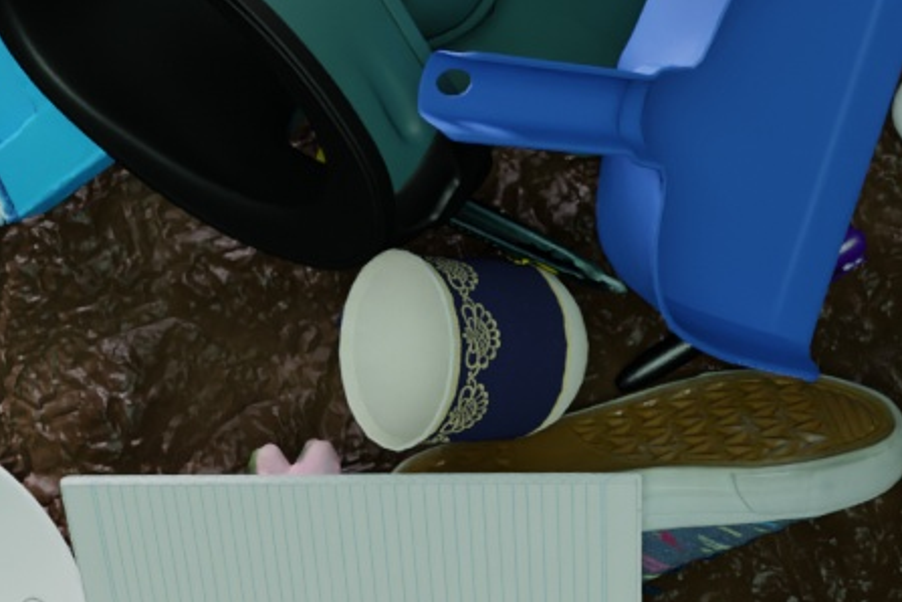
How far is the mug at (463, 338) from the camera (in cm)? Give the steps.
Endpoints: (337, 351), (588, 351)
True size ≈ 11.3 cm
Size in pixels = 588 − 337 = 251 px
Focal length ≈ 1850 px
Distance = focal length × true size ÷ size in pixels = 1850 × 11.3 ÷ 251 = 83.3 cm
